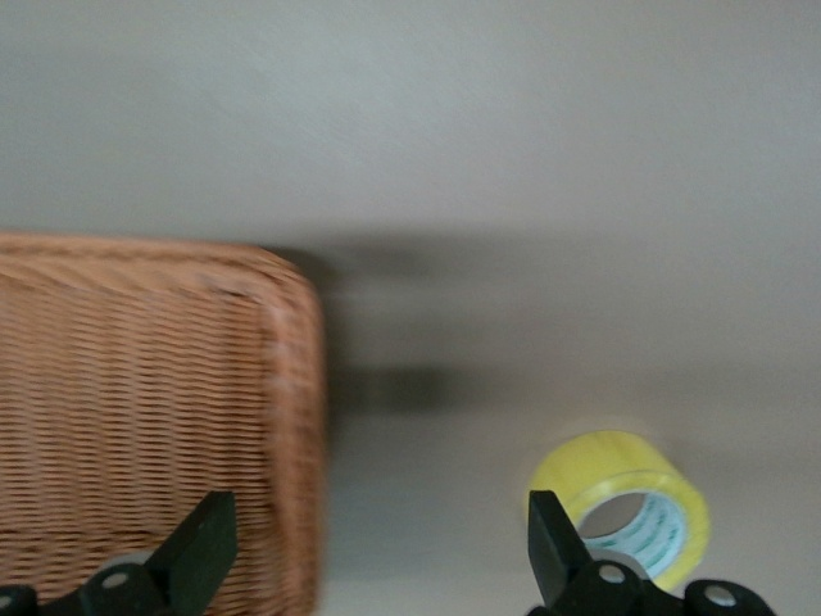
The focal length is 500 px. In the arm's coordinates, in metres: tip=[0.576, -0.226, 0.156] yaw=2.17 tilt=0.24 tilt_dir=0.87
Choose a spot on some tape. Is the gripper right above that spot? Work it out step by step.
Tape: pixel (599, 467)
Going straight down, the gripper lands at: (380, 335)
Error right in the picture ≈ 0.136 m
Error up in the picture ≈ -0.085 m
Picture right, in the arm's axes = (cos(yaw), sin(yaw)) = (cos(2.17), sin(2.17)) = (-0.564, 0.826)
Picture up, in the arm's axes = (-sin(yaw), cos(yaw)) = (-0.826, -0.564)
Move = error right × picture right + error up × picture up = 0.136 × (-0.564, 0.826) + (-0.085) × (-0.826, -0.564) = (-0.006, 0.160) m
Target = tip + move = (0.576, -0.226) + (-0.006, 0.160) = (0.570, -0.066) m
Distance to move = √((-0.006)² + 0.160²) = 0.160 m
Lined up (within 0.02 m)? 0.160 ≥ 0.02, so no
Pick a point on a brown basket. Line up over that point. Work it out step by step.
Brown basket: pixel (160, 362)
Going straight down, the gripper lands at: (380, 335)
Error right in the picture ≈ -0.134 m
Error up in the picture ≈ -0.009 m
Picture right, in the arm's axes = (cos(yaw), sin(yaw)) = (cos(2.17), sin(2.17)) = (-0.564, 0.826)
Picture up, in the arm's axes = (-sin(yaw), cos(yaw)) = (-0.826, -0.564)
Move = error right × picture right + error up × picture up = -0.134 × (-0.564, 0.826) + (-0.009) × (-0.826, -0.564) = (0.083, -0.106) m
Target = tip + move = (0.576, -0.226) + (0.083, -0.106) = (0.659, -0.332) m
Distance to move = √(0.083² + (-0.106)²) = 0.135 m
Already lined up (within 0.02 m)? 0.135 ≥ 0.02, so no
